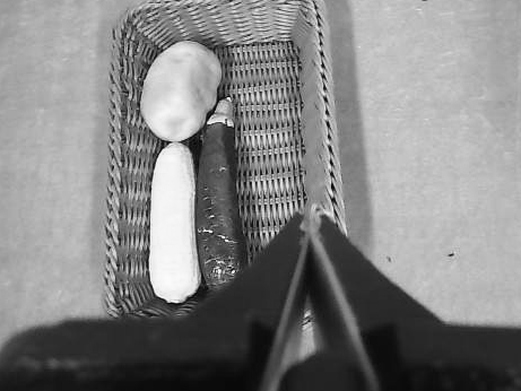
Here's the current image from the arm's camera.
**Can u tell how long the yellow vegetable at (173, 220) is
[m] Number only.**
0.130

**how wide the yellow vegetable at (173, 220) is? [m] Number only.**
0.035

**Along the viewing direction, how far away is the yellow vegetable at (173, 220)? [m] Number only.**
0.419

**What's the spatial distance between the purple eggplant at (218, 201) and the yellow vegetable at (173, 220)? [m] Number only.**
0.040

